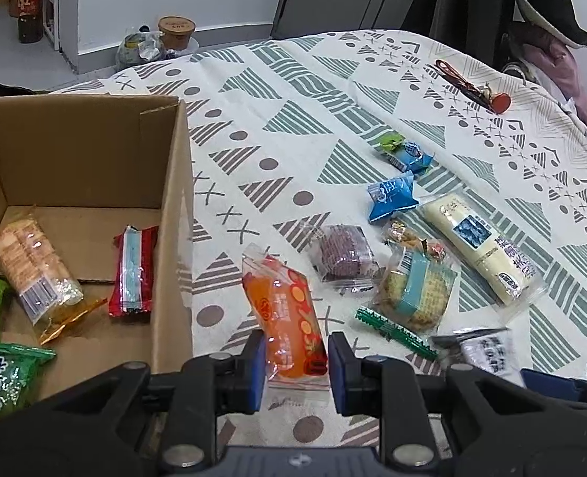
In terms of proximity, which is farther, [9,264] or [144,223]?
[144,223]

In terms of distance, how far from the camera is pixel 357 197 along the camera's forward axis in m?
0.358

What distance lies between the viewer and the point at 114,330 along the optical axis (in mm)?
216

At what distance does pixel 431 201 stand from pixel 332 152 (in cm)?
11.2

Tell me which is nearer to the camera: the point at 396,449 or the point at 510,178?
the point at 396,449

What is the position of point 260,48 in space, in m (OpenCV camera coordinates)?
(-0.048, -0.270, 0.510)

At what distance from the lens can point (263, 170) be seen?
338 mm

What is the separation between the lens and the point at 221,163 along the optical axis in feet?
1.105

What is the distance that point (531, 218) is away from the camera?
1.297 feet

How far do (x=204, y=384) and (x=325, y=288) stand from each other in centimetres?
19.5

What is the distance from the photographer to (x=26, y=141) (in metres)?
0.221

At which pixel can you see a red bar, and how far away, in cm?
[134,270], 22.5 cm

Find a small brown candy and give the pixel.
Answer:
[414,241]

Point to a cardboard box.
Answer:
[82,149]

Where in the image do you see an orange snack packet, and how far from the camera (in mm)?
(287, 312), 151 mm

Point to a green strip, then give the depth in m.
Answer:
(395, 331), 0.253 m

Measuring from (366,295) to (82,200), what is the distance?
0.224 meters

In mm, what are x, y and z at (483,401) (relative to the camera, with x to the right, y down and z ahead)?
(42, 36, 73)

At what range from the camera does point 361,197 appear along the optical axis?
35.7 cm

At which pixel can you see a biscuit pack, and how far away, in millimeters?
[34,270], 201 millimeters

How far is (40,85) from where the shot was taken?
109.4cm

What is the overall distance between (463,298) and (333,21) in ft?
4.877

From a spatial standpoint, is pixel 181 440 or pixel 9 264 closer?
pixel 181 440
